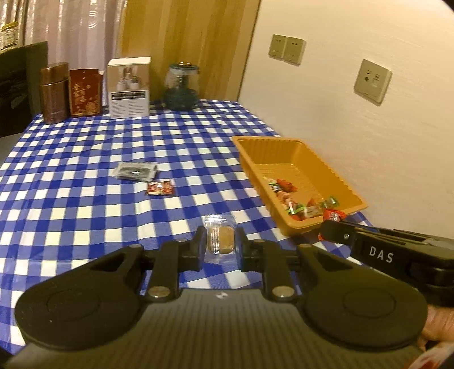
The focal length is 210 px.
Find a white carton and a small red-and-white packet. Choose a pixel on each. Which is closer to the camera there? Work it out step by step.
White carton: at (129, 87), depth ≈ 56.3 cm
Small red-and-white packet: at (160, 187), depth ≈ 38.5 cm
Comparison: 38.5 < 56.3
Closer to the camera: small red-and-white packet
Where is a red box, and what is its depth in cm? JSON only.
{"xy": [84, 92], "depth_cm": 53.6}
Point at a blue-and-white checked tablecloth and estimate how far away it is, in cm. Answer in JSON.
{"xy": [84, 175], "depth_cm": 38.2}
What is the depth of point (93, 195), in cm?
34.8
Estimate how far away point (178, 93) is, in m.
0.66
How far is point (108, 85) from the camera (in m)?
0.54
